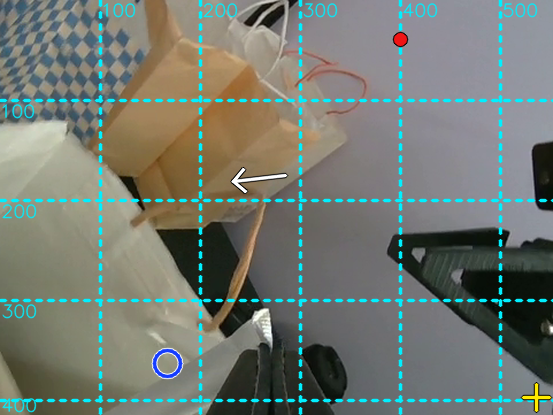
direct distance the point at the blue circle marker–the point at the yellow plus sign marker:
0.58 meters.
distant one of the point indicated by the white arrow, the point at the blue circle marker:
The point indicated by the white arrow.
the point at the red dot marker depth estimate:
0.73 meters.
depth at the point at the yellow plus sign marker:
0.63 meters.
